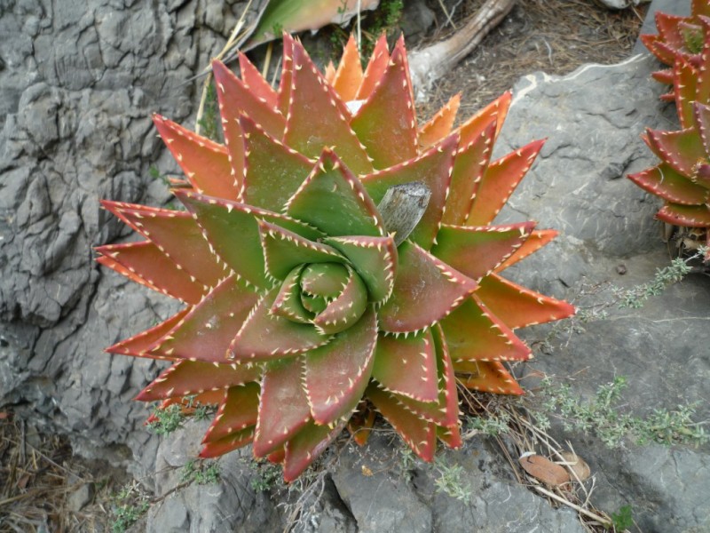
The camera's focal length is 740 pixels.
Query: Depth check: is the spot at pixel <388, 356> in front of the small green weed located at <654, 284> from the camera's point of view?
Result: yes
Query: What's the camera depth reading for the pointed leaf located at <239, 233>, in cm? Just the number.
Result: 47.5
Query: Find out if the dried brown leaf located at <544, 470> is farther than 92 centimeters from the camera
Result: no
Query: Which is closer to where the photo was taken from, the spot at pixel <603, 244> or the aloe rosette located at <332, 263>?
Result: aloe rosette located at <332, 263>
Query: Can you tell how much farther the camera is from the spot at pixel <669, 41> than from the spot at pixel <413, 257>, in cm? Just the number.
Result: 26.8
